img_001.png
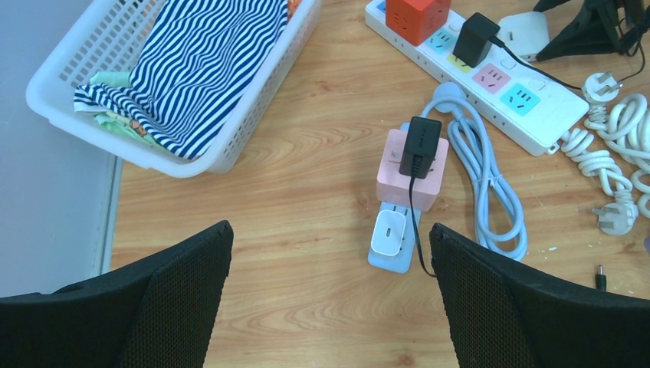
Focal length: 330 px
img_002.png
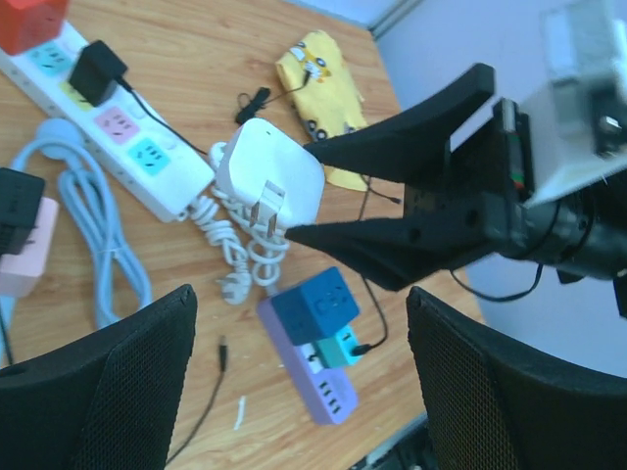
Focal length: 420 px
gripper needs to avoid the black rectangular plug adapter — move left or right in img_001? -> left
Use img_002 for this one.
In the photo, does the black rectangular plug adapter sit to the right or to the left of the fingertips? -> left
